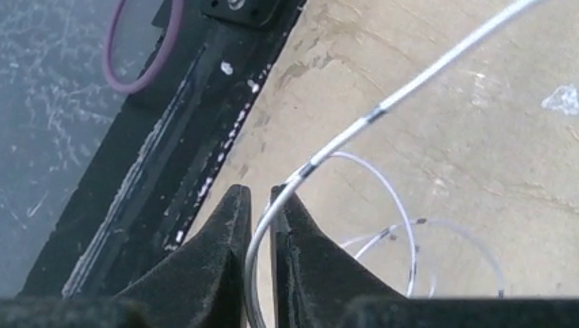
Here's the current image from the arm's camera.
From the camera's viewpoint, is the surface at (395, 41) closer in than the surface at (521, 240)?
No
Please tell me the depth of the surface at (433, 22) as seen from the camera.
About 34.8 cm
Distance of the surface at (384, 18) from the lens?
About 36.7 cm
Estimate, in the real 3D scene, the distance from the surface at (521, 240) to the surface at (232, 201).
About 19.8 cm
